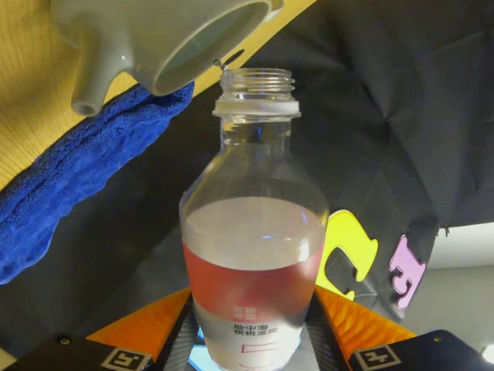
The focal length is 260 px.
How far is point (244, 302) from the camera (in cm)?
8.1
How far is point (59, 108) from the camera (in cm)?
13.6
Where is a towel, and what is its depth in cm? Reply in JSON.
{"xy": [88, 146], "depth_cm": 19.5}
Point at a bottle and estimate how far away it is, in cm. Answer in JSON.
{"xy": [253, 208], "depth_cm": 8.1}
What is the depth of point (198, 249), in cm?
8.2
